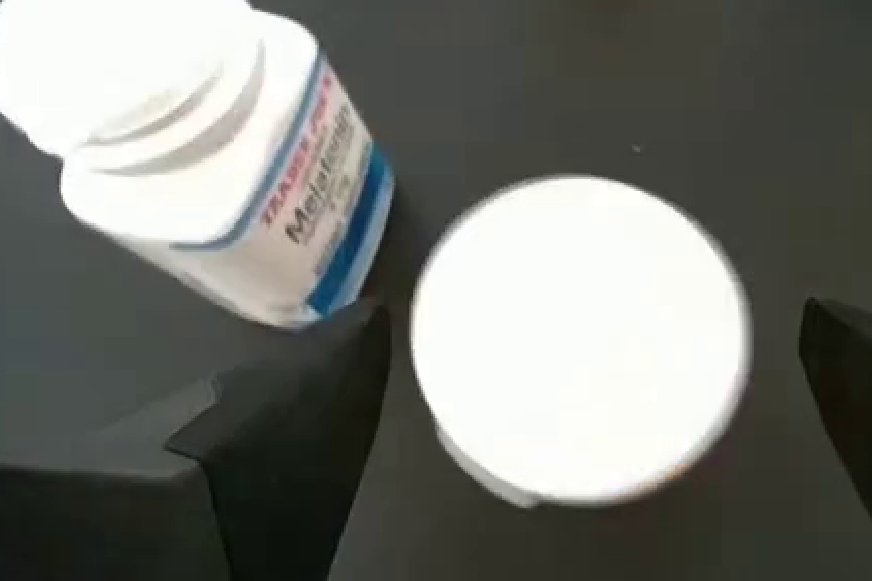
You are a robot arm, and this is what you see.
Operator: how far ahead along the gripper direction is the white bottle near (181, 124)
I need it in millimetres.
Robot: Approximately 6 millimetres.
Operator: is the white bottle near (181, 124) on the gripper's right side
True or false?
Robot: false
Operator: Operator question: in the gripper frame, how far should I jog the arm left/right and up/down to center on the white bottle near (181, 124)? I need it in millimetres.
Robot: Left: 66 millimetres and up: 34 millimetres.
